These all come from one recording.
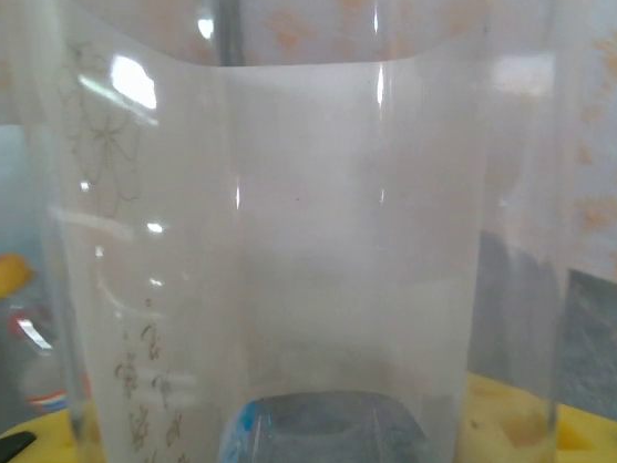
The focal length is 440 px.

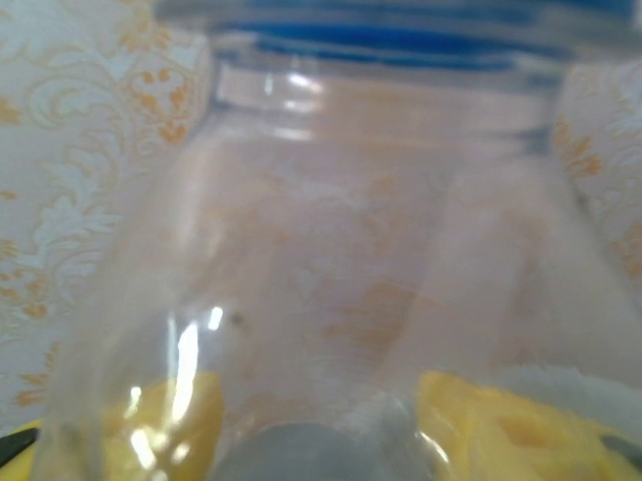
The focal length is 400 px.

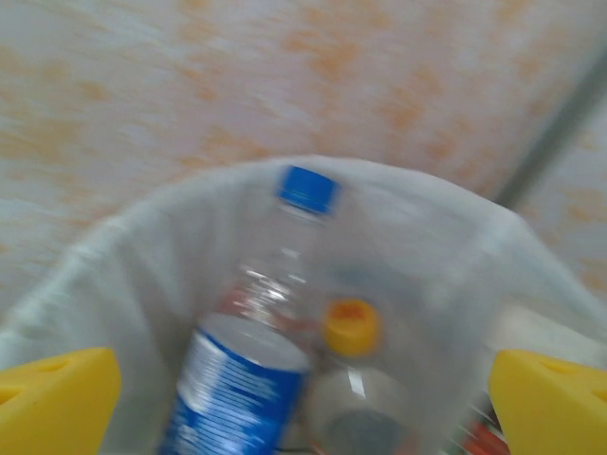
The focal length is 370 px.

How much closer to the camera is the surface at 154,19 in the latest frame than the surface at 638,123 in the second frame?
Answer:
3.2 centimeters
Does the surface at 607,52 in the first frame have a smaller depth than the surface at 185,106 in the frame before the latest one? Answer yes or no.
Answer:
no
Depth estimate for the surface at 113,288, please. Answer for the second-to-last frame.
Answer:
around 16.0 centimeters
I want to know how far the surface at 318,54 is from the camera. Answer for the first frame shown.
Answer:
around 54.0 centimeters
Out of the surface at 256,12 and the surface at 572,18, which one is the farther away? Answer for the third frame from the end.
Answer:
the surface at 256,12
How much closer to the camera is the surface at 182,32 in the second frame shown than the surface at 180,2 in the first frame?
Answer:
36.3 centimeters
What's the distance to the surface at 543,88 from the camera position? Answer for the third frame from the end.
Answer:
around 46.3 centimeters
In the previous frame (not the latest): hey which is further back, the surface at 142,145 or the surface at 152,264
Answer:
the surface at 152,264
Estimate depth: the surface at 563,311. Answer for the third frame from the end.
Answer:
around 54.7 centimeters
